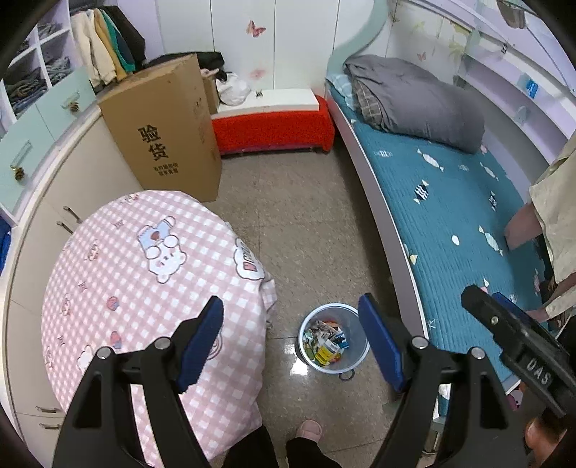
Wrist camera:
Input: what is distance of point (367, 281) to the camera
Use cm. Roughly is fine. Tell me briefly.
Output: Close to 104 centimetres.
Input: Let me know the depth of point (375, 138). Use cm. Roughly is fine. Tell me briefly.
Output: 96 centimetres.
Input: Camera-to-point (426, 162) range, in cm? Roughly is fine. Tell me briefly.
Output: It's 89 centimetres away.
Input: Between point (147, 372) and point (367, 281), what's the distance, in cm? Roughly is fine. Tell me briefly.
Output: approx 109 centimetres
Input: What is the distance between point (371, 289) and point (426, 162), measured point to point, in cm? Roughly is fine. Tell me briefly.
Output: Roughly 69 centimetres in a straight line.
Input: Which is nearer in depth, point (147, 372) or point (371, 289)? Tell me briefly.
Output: Point (147, 372) is nearer.
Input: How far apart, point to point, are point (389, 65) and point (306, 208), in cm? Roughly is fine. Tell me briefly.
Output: I get 112 centimetres.
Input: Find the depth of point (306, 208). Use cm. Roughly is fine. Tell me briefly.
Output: That's 126 centimetres.
